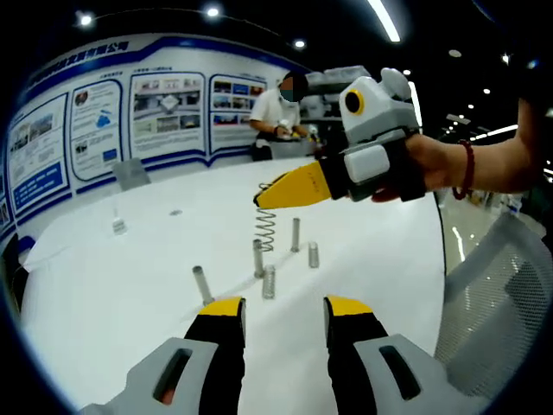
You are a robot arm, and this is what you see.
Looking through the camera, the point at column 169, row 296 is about 19.6 centimetres away.
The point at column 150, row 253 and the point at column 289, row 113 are 169.5 centimetres apart.
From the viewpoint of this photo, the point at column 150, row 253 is 27.8 centimetres away.
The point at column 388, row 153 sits 12.0 centimetres from the camera.
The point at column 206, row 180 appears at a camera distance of 82.2 centimetres.
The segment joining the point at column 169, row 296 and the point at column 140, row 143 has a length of 208.5 centimetres.
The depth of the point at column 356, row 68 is 170.9 centimetres.
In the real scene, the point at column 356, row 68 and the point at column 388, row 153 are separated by 259.7 centimetres, point to point.
